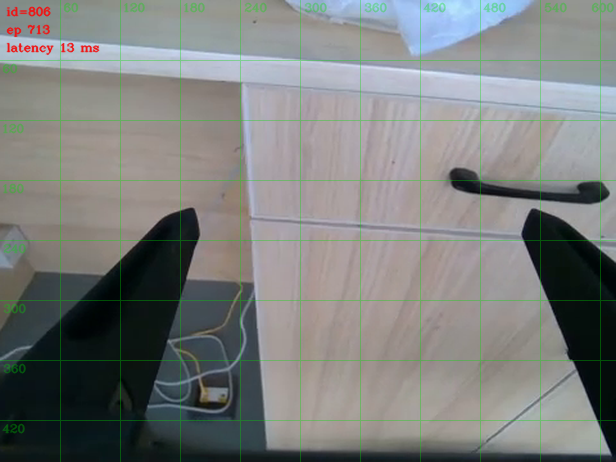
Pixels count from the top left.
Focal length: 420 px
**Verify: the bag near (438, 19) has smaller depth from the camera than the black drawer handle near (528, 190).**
yes

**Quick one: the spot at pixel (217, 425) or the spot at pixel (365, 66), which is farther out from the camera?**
the spot at pixel (217, 425)

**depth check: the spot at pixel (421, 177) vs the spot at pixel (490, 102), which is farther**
the spot at pixel (421, 177)

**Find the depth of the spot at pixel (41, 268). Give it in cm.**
~126.7 centimeters

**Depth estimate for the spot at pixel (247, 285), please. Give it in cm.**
~124.9 centimeters

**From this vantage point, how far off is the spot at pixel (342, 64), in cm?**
~27.1 centimeters

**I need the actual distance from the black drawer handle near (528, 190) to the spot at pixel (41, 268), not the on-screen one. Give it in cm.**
~134.5 centimeters

